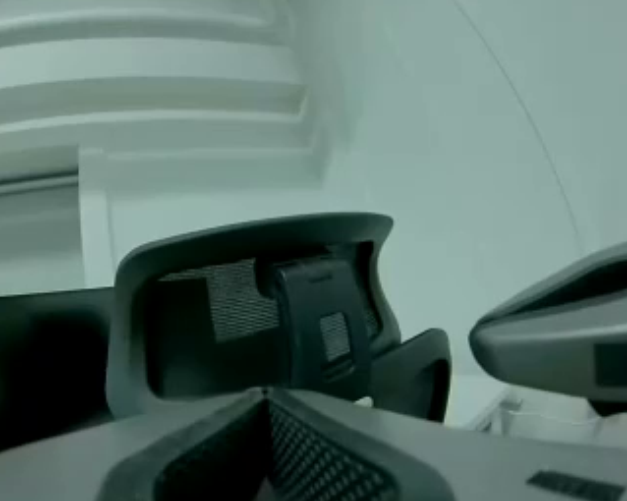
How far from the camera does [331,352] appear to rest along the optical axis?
20.8 centimetres

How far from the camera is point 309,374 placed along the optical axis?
197mm

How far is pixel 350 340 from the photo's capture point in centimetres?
21.5

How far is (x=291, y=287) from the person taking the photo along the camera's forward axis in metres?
0.202
